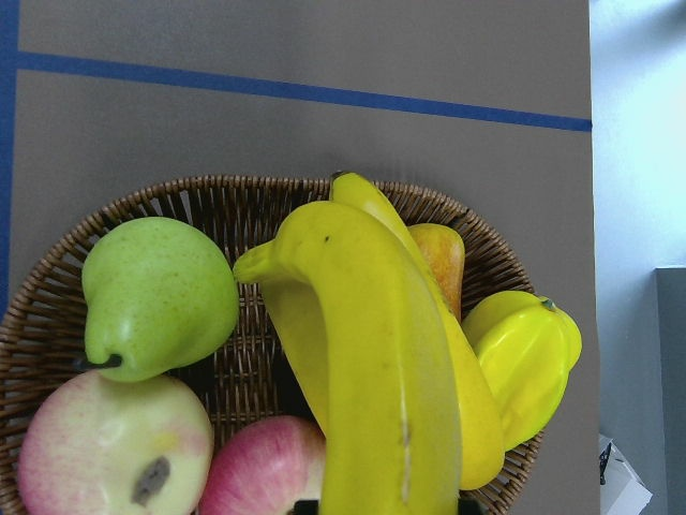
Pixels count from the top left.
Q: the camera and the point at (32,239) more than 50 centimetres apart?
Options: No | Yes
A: No
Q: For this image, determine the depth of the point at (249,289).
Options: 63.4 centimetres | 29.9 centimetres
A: 29.9 centimetres
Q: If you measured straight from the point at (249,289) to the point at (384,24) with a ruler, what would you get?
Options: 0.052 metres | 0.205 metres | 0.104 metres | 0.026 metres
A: 0.205 metres
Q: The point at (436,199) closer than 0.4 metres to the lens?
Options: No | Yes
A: Yes
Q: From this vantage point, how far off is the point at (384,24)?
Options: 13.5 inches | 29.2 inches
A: 13.5 inches
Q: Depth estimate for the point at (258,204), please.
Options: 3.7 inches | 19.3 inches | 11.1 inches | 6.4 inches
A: 11.1 inches
